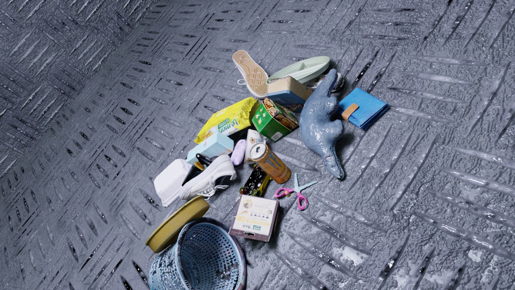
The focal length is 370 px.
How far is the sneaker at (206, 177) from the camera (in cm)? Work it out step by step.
Opposite edges: (180, 198), (230, 158)
Physical span across the view: about 21.2 cm
Span in pixels = sqrt((230 - 180)^2 + (198 - 158)^2) = 64 px
Depth = focal length * physical span / span in pixels = 370 * 21.2 / 64 = 122.6 cm
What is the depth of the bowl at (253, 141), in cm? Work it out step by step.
Opposite edges: (255, 130), (249, 164)
Physical span across the view: about 11.0 cm
Span in pixels = sqrt((255 - 249)^2 + (164 - 130)^2) = 35 px
Depth = focal length * physical span / span in pixels = 370 * 11.0 / 35 = 116.3 cm
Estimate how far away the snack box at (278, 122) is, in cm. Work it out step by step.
Opposite edges: (260, 105), (297, 127)
Physical span across the view: about 14.2 cm
Span in pixels = sqrt((297 - 260)^2 + (127 - 105)^2) = 43 px
Depth = focal length * physical span / span in pixels = 370 * 14.2 / 43 = 122.2 cm
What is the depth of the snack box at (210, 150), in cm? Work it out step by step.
Opposite edges: (187, 155), (233, 142)
Physical span across the view: about 17.1 cm
Span in pixels = sqrt((233 - 187)^2 + (155 - 142)^2) = 48 px
Depth = focal length * physical span / span in pixels = 370 * 17.1 / 48 = 131.8 cm
